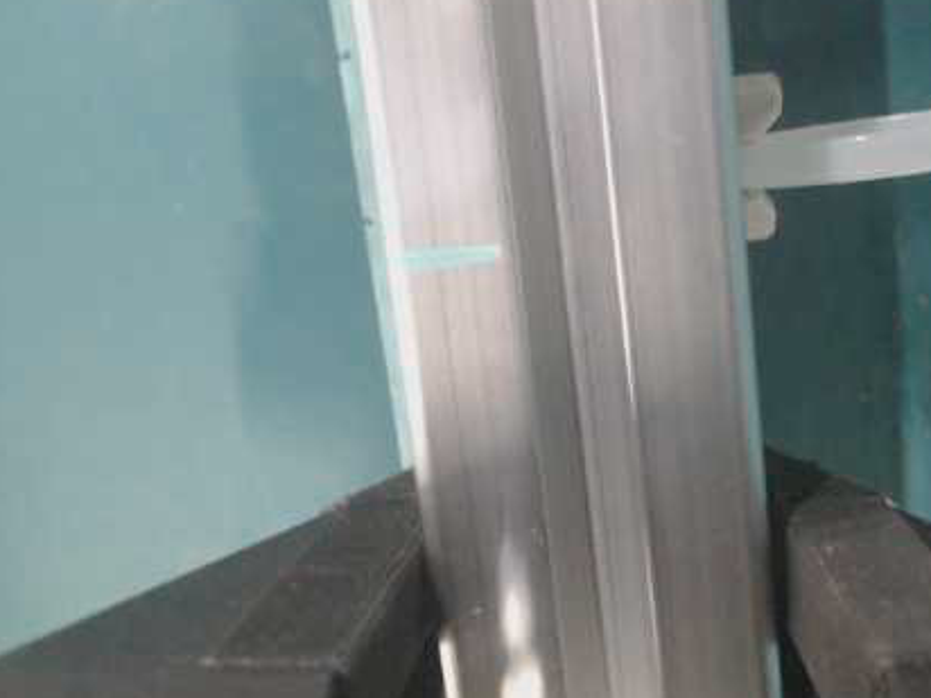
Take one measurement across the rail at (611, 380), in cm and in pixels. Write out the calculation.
Actual span ≈ 2.8 cm
Edges: (405, 397), (750, 369)
Apparent span = √((750 − 405)² + (397 − 369)²) = 346 px
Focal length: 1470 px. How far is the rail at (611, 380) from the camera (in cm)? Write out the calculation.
Distance = focal length × actual span / apparent span = 1470 × 2.8 / 346 = 11.9 cm
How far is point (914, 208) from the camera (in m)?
0.16
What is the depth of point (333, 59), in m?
0.16
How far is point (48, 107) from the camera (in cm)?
16.7
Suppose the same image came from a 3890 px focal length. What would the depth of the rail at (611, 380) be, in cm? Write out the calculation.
Distance = focal length × actual span / apparent span = 3890 × 2.8 / 346 = 31.5 cm
